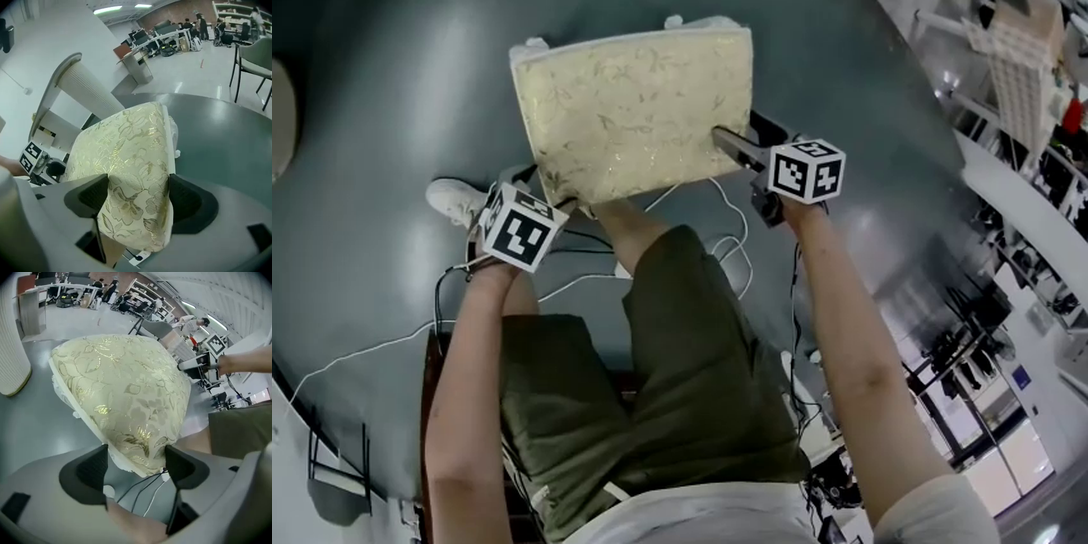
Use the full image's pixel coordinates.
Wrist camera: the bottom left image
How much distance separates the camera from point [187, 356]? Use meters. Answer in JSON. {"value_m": 1.349}
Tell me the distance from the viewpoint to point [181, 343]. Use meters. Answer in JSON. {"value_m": 1.072}
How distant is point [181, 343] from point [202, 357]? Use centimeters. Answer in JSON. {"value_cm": 142.5}
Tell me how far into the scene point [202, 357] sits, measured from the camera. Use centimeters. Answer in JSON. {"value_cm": 19.1}
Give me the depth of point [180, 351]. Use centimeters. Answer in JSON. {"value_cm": 121.5}
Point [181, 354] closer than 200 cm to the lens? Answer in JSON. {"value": true}
